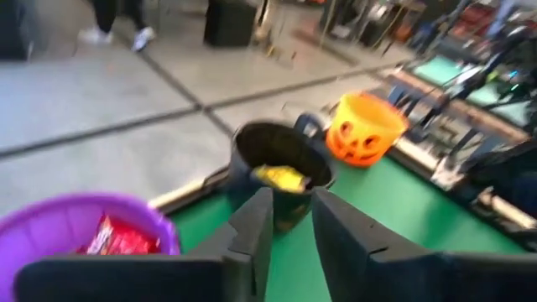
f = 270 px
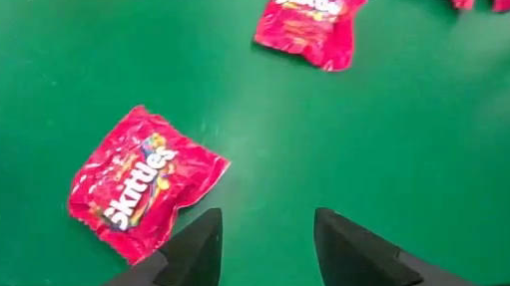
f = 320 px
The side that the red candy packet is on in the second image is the left.
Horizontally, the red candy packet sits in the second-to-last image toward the left.
